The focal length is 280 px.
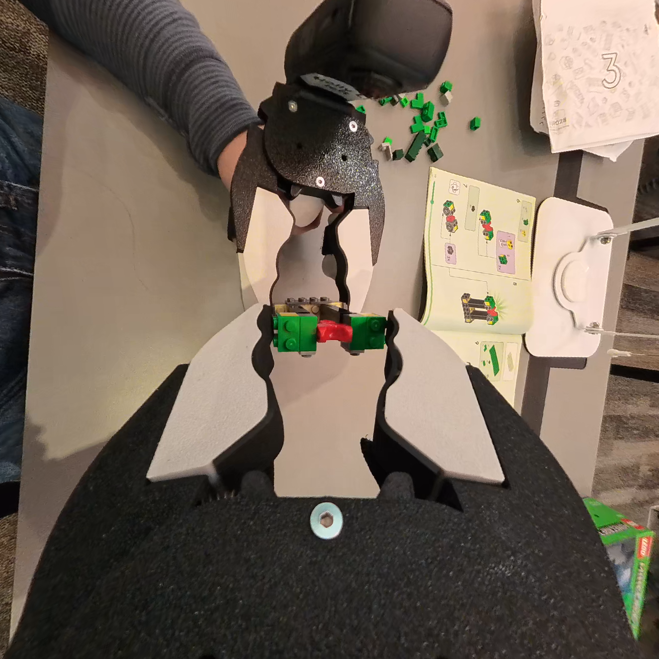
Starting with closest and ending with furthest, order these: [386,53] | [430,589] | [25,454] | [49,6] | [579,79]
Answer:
1. [430,589]
2. [386,53]
3. [49,6]
4. [25,454]
5. [579,79]

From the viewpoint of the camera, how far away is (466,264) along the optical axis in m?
0.347

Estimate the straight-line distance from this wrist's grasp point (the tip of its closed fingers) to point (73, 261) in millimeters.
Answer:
230

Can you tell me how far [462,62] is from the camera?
13.02 inches

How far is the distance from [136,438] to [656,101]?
25.56 inches

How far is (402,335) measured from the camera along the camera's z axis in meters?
0.105

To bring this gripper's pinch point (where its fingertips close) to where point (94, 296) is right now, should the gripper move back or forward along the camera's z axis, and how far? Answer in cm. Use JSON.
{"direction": "forward", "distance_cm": 8.9}

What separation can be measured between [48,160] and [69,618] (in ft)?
1.007

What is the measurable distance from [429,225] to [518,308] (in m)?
0.167

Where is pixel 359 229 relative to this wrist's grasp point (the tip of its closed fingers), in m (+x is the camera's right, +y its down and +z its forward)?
(0.021, -0.062, 0.052)

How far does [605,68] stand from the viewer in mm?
338

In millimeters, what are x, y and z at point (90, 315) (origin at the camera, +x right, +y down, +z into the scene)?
(-201, -11, 233)

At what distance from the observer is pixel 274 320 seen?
0.399 feet

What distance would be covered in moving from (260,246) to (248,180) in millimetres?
38

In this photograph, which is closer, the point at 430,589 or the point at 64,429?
the point at 430,589

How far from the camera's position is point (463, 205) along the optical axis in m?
0.345

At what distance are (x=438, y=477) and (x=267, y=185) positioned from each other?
17.3cm

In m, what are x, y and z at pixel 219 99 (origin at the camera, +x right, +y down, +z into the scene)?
(-0.075, -0.158, 0.189)

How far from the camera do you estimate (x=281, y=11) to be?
263 millimetres

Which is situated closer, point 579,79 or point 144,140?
point 144,140

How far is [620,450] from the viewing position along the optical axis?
5.498 ft

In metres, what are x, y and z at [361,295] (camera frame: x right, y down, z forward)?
(0.024, -0.025, 0.207)

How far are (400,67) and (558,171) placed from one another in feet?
1.430

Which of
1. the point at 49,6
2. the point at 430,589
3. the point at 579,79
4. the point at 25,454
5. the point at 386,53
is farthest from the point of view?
the point at 579,79

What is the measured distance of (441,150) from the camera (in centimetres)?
33.1

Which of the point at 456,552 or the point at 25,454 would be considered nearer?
the point at 456,552

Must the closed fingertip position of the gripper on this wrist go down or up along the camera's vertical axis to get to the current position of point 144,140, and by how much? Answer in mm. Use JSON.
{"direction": "up", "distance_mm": 151}
